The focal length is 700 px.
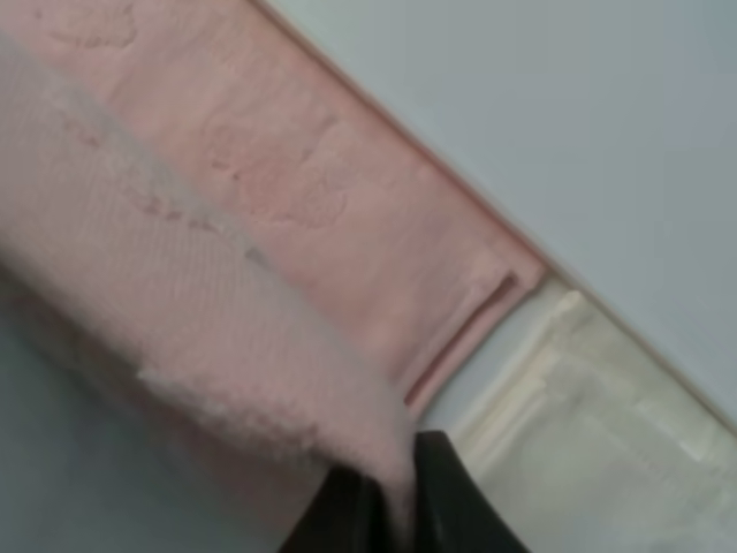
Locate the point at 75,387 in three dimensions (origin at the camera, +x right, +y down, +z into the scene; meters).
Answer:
(-0.087, 0.032, 0.209)

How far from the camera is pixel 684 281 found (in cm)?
25.0

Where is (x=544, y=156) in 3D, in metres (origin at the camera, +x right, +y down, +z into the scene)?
(0.061, -0.043, 0.249)

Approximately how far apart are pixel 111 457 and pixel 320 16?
6.25 inches

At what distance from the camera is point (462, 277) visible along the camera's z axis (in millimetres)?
235

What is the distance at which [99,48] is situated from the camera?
0.738 ft

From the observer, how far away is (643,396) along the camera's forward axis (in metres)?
0.239

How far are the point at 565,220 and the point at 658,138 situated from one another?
0.050 meters

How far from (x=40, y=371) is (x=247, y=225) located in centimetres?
7.4

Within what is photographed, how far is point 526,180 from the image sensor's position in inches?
9.69

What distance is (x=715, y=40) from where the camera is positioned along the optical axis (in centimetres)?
27.0

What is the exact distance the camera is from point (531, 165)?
9.75 inches

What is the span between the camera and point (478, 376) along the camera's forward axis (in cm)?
23.0

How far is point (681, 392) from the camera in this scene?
241 millimetres

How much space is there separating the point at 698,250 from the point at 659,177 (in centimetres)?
2.9

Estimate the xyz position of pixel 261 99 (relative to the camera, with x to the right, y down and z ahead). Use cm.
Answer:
(-3.6, -5.9, 23.2)

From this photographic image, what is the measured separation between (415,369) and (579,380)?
0.184ft
